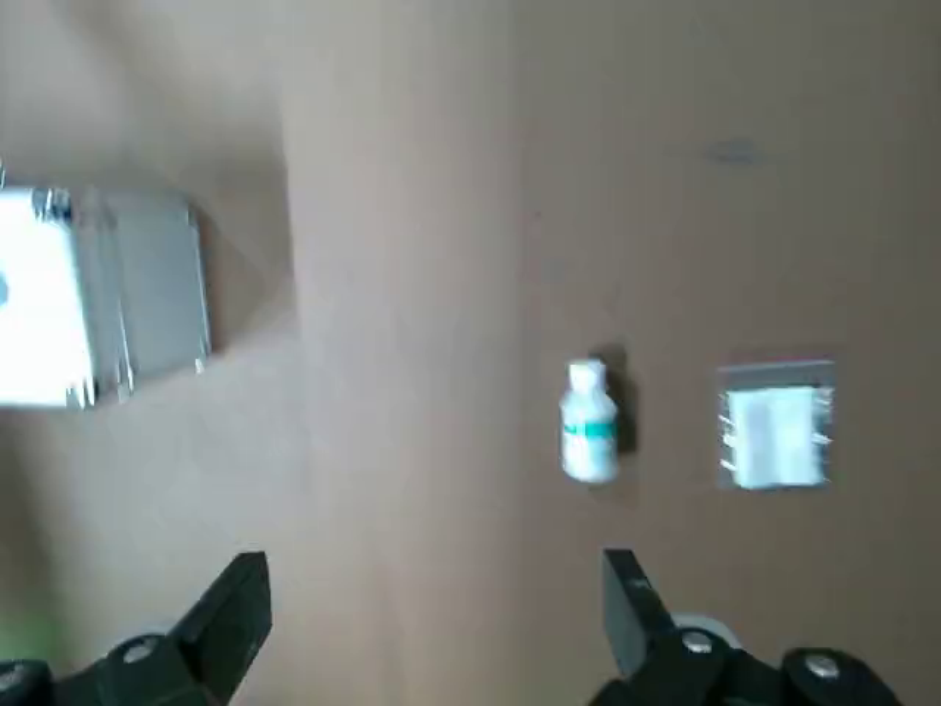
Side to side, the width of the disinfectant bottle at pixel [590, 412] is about 4.5 cm.
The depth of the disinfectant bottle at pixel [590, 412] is 48.4 cm.
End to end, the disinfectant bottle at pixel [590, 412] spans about 10.6 cm.
